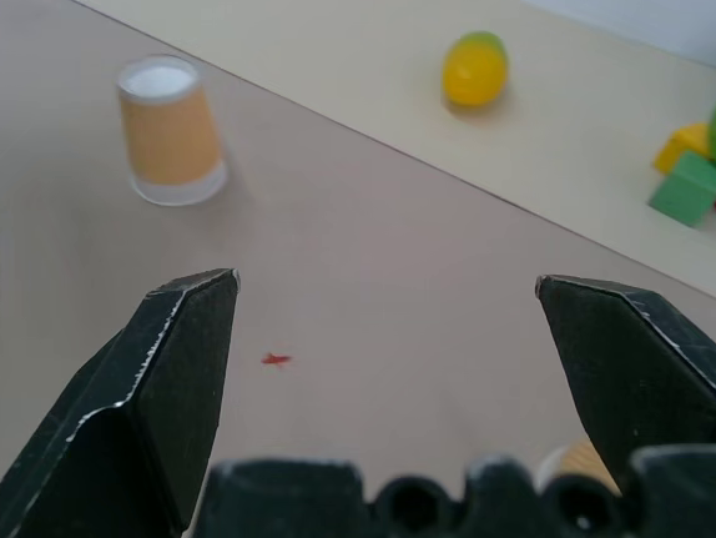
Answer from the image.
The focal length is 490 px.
From where the picture was taken, pixel [585, 417] is about 3.4 inches away.
Pixel [104, 28] sits 22.0 inches from the camera.
Between pixel [165, 195] and pixel [686, 418], the one that comes first in depth is pixel [686, 418].
